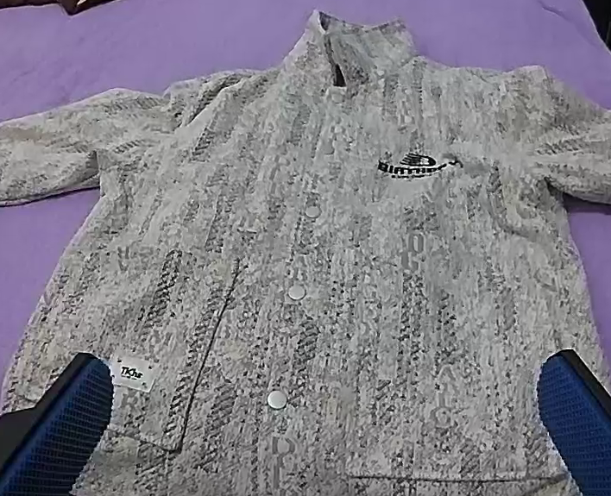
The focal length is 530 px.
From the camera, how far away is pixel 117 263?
0.523 meters

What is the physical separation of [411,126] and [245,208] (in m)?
0.241

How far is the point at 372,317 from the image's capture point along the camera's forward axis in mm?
480

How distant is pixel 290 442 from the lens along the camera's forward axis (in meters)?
0.422

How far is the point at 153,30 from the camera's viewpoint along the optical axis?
0.952 metres

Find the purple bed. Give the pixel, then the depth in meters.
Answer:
(129, 40), 0.935 meters

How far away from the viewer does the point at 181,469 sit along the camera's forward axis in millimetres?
428

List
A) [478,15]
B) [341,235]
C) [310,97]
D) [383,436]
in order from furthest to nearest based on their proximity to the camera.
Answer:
[478,15], [310,97], [341,235], [383,436]

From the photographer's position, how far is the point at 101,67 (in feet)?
2.868

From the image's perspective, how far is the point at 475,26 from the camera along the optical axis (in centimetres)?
83.4

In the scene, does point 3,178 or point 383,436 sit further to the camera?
point 3,178

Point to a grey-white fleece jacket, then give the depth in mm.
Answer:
(325,273), 515 mm

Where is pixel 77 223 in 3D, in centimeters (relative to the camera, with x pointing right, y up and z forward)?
(-26.9, 2.6, 59.4)

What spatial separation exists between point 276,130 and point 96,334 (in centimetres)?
32.8

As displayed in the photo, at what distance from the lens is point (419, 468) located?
39.2 centimetres

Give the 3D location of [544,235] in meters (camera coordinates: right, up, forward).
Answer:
(0.224, 0.009, 0.470)

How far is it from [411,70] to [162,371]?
51.0 cm

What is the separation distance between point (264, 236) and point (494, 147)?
280 millimetres
